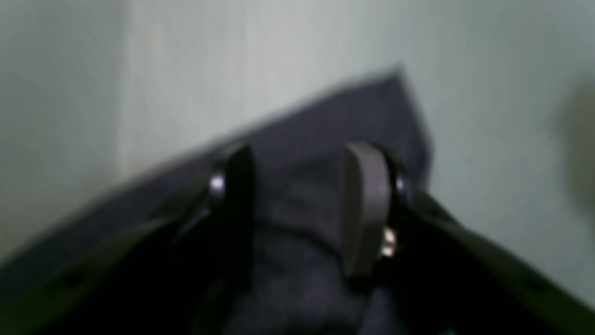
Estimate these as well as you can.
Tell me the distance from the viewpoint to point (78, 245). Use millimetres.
124 mm or so.

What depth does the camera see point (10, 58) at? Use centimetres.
Point (10, 58) sits about 14 cm away.

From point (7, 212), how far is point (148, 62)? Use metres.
Straight line: 0.09 m.

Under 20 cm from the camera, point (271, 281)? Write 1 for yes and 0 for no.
1

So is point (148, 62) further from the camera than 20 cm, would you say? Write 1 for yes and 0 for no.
0

